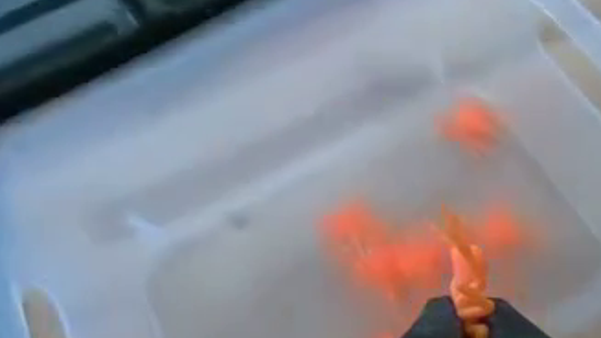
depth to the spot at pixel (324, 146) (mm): 278
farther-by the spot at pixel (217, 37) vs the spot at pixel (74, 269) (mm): 44
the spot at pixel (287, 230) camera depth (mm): 262
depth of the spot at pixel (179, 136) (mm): 306
